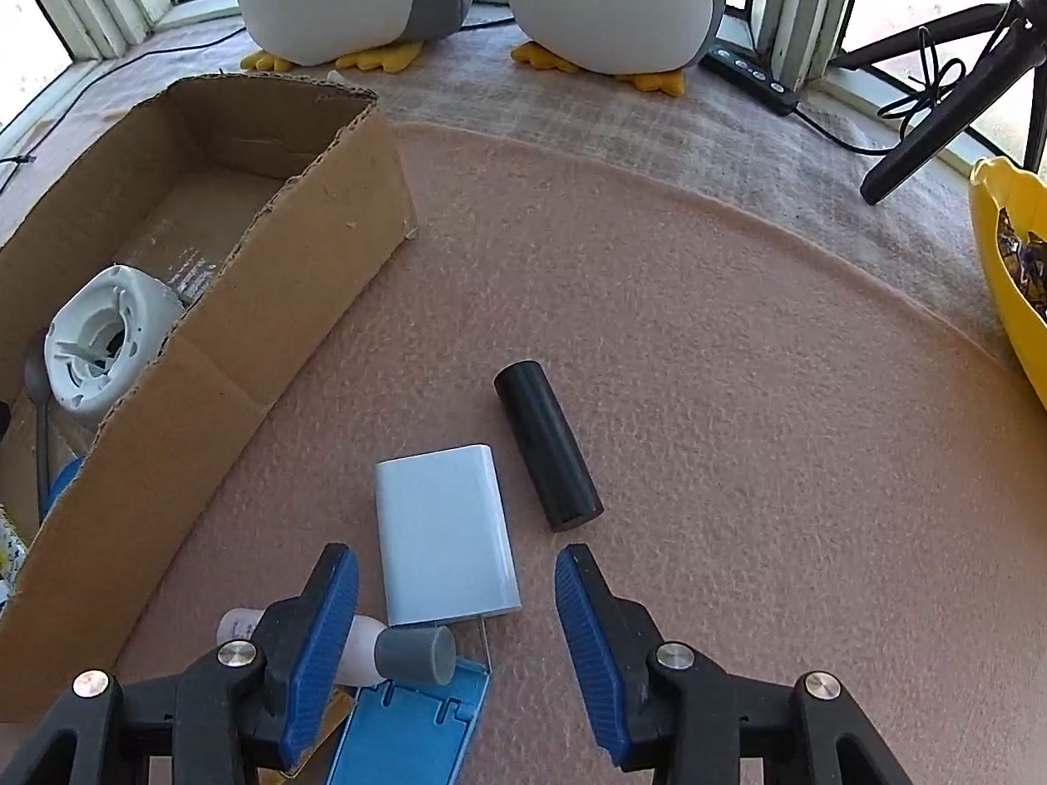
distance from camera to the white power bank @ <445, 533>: 0.133 metres
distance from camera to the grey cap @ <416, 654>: 0.115 metres
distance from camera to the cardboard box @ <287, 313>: 0.156 metres
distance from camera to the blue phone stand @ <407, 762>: 0.126 metres
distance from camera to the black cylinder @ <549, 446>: 0.148 metres
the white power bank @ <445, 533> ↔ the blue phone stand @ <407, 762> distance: 0.071 metres
